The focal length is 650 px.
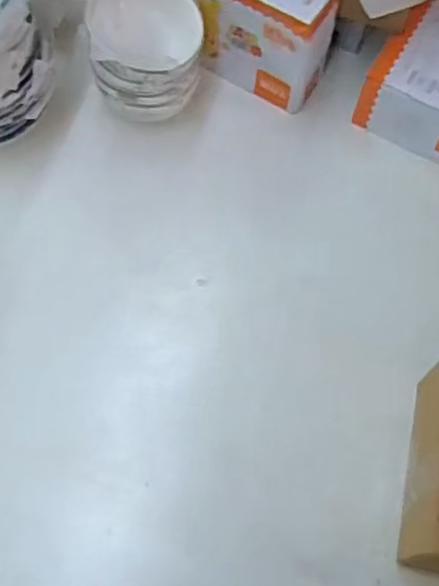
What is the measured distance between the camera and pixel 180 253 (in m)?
0.905

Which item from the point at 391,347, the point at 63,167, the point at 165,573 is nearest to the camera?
the point at 165,573

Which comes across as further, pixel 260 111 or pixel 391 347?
pixel 260 111

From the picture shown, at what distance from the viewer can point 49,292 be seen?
872 millimetres

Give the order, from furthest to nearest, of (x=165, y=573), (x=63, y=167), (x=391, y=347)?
(x=63, y=167)
(x=391, y=347)
(x=165, y=573)

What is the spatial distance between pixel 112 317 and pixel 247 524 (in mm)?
315

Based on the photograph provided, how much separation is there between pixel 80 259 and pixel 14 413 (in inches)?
8.75

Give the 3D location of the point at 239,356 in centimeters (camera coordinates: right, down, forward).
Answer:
(2.6, 8.3, 84.8)

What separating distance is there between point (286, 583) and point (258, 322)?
32.2 cm

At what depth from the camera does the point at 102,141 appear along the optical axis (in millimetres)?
982

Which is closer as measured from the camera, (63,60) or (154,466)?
(154,466)

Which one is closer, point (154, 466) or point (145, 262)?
point (154, 466)

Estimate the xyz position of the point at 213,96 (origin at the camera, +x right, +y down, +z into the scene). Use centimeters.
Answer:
(-0.8, -30.8, 103.2)

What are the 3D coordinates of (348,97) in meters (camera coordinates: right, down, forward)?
(0.198, -0.299, 1.005)

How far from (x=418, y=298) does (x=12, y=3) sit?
0.624 m

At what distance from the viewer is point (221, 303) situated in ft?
2.863

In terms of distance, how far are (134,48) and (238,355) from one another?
43.0 cm

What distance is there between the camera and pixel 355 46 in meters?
1.040

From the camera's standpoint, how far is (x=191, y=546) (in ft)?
2.498

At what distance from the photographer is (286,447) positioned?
809mm

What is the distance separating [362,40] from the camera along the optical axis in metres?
1.035

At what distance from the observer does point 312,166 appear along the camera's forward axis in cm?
98.3

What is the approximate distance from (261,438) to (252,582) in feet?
0.554
